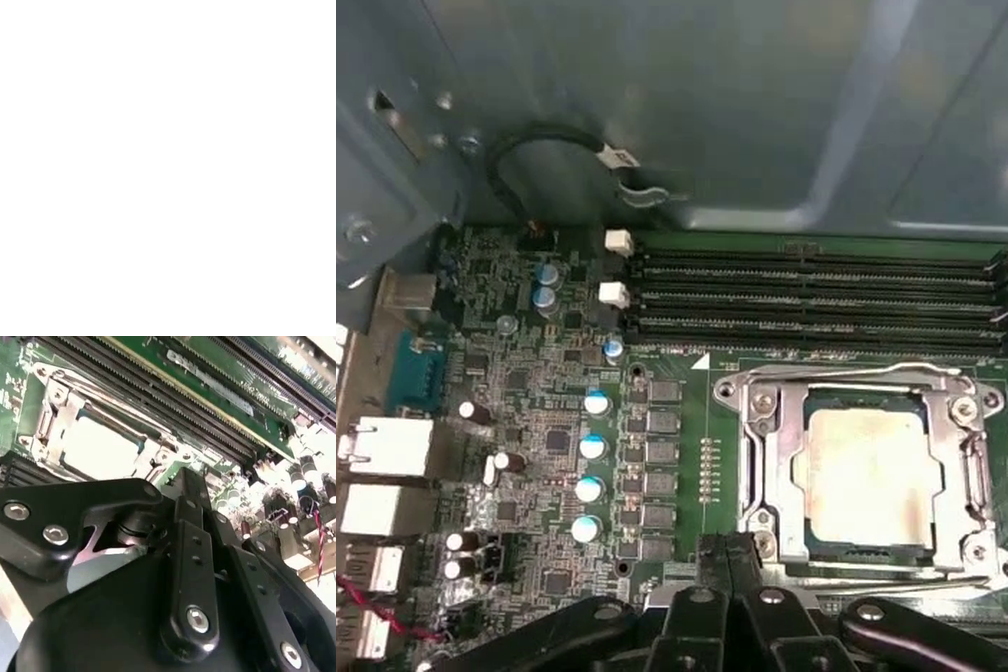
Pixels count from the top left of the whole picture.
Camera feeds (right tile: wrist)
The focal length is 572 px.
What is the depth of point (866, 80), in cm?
14.8
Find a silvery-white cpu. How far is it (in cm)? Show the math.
Position in the image: (869, 474)
Edge pixels: (791, 474), (940, 478)
Apparent size = sqrt((940 - 791)**2 + (478 - 474)**2) = 149 px
True size ~ 4.9 cm
Depth = focal length * true size / apparent size = 572 * 4.9 / 149 = 18.8 cm
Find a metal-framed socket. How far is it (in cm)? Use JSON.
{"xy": [766, 455], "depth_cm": 19.0}
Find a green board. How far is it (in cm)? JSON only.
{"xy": [520, 455], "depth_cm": 19.6}
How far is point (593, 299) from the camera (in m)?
0.212
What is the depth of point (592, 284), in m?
0.216
